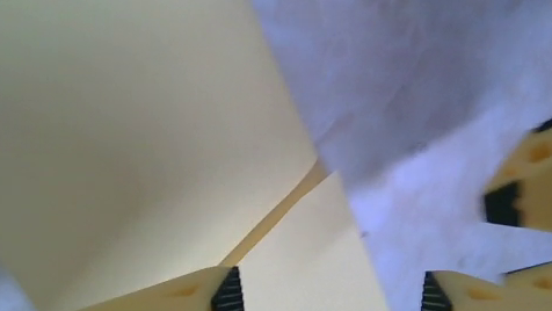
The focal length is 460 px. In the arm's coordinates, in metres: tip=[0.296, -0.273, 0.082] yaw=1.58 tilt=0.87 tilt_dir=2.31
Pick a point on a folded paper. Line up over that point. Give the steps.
Folded paper: at (140, 98)
Where the gripper would land: (189, 243)
Gap right in the image ≈ -0.018 m
Gap up in the image ≈ 0.045 m
Image right, in the arm's axes = (cos(yaw), sin(yaw)) = (cos(1.58), sin(1.58)) = (-0.009, 1.000)
Image up, in the arm's axes = (-sin(yaw), cos(yaw)) = (-1.000, -0.009)
Move = gap right × image right + gap up × image up = -0.018 × (-0.009, 1.000) + 0.045 × (-1.000, -0.009) = (-0.045, -0.018) m
Goal = tip + move = (0.296, -0.273) + (-0.045, -0.018) = (0.251, -0.291) m
Distance to move = √((-0.045)² + (-0.018)²) = 0.048 m
Lined up before moving (within 0.02 m)? 0.048 ≥ 0.02, so no
